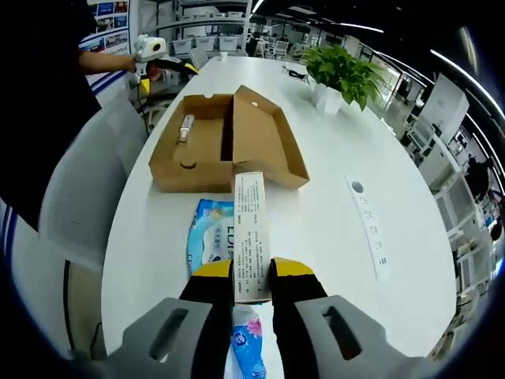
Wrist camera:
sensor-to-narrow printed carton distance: 12.2cm
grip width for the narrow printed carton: 2.5cm
